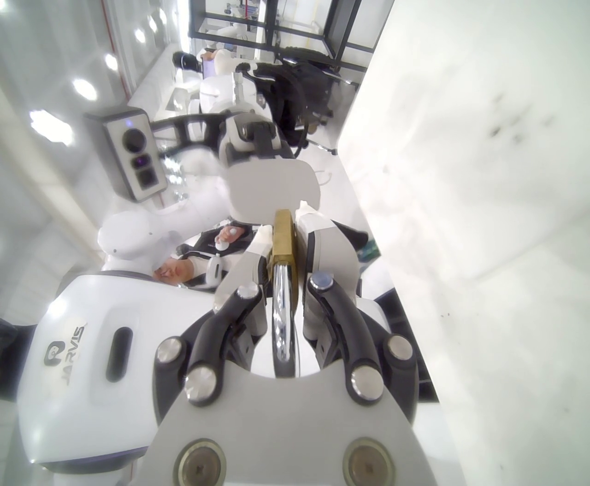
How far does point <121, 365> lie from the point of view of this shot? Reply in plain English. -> 28.3 cm or so.
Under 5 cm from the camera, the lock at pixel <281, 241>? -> no
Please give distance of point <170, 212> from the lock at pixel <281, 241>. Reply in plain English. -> It comes to 46.8 cm.
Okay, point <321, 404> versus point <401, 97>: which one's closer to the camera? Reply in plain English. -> Point <321, 404> is closer to the camera.
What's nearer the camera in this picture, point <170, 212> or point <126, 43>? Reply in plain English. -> Closer: point <170, 212>
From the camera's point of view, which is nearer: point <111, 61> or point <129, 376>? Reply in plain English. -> That would be point <129, 376>.
